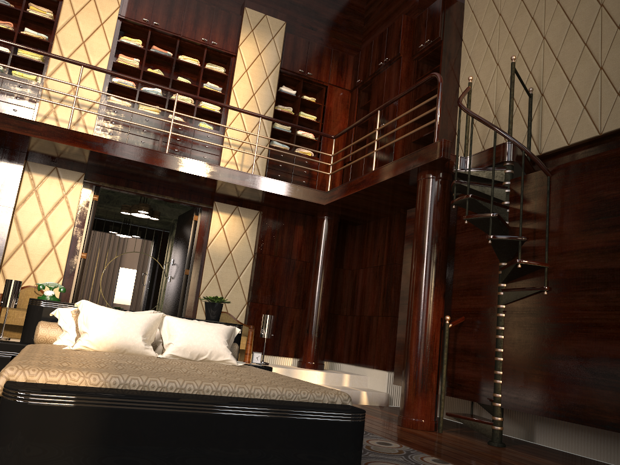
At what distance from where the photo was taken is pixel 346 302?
7084 mm

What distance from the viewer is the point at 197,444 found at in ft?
6.33

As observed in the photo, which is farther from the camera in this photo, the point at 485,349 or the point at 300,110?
the point at 300,110

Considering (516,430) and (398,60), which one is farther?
(398,60)

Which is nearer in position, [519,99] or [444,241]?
[444,241]

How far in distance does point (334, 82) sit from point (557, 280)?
480 centimetres

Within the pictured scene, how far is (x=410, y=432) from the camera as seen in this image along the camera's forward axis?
4.17 m

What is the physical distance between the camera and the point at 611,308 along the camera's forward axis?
11.0ft

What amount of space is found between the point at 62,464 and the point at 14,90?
534cm

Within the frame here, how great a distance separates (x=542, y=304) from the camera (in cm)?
383

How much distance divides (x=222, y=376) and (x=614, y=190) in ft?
9.03

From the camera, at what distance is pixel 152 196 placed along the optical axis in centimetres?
644

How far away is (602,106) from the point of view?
4.36m

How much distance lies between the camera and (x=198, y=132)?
22.0 feet

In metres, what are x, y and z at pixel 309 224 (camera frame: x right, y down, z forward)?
(0.00, -0.10, 7.01)

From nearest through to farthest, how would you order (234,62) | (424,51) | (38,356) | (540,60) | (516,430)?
(38,356)
(516,430)
(540,60)
(424,51)
(234,62)

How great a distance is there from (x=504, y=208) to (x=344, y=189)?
2096 mm

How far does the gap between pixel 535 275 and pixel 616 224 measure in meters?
0.70

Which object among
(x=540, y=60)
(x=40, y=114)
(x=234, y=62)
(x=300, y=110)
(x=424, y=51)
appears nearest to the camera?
(x=540, y=60)

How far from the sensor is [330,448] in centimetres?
214

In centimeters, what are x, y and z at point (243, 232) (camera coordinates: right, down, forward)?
(-84, 0, 671)

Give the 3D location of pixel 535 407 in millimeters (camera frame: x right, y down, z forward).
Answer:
(1563, 1215, 3721)

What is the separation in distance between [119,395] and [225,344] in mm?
1575
